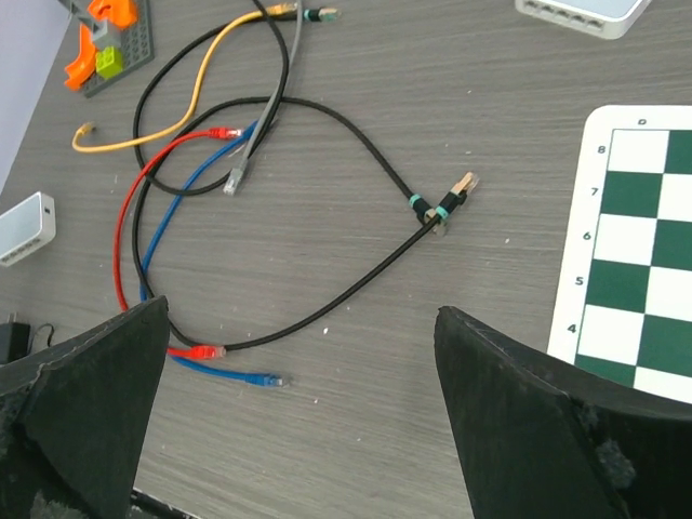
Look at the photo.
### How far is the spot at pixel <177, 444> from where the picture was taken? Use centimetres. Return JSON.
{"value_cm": 44.3}

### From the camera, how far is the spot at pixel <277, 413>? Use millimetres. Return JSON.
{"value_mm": 419}

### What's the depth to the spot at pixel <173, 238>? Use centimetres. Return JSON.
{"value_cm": 52.4}

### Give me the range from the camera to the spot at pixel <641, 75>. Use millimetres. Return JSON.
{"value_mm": 402}

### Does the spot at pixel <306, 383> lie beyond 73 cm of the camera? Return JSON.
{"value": false}

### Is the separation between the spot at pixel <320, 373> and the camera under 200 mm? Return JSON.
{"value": false}

